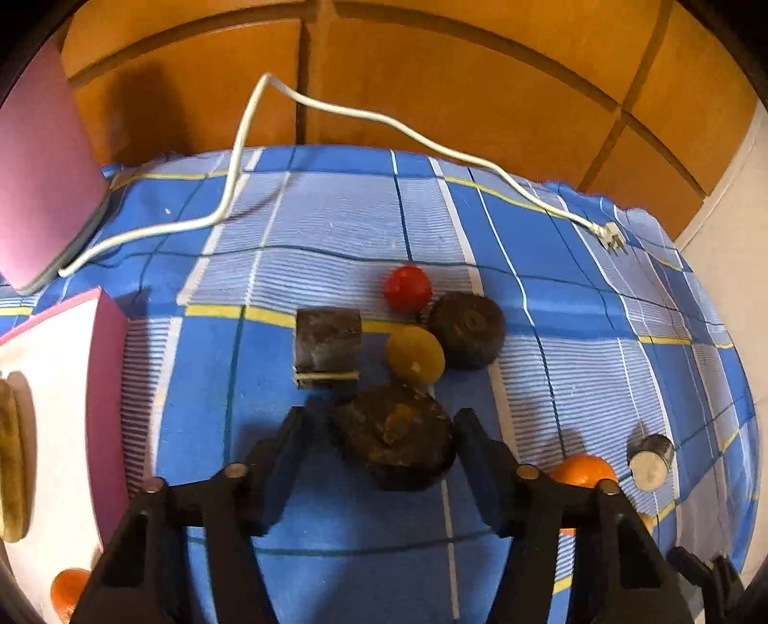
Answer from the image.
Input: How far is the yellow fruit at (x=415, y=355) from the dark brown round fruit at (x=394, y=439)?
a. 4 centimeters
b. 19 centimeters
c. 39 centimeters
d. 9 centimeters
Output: a.
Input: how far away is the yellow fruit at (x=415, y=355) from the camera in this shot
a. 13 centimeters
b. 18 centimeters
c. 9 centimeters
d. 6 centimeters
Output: a.
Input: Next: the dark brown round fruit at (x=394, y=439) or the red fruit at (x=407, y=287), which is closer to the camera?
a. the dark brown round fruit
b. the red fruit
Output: a.
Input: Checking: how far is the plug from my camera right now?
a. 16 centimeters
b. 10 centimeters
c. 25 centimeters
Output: c.
